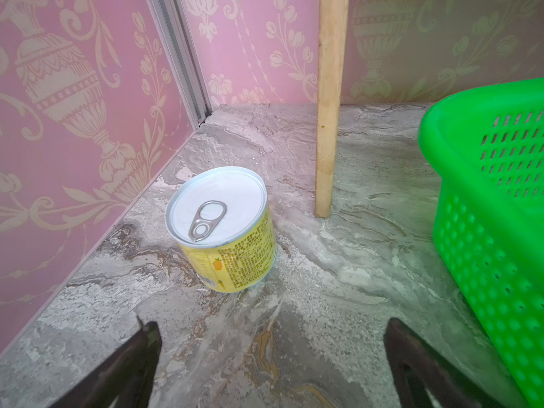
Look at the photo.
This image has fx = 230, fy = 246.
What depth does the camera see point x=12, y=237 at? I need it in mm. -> 214 mm
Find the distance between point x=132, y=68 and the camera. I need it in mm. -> 327 mm
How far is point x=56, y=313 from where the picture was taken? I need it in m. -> 0.193 m
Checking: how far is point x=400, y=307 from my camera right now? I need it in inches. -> 6.4 in
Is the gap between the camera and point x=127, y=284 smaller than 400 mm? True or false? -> true
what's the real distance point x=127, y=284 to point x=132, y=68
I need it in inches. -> 11.3 in
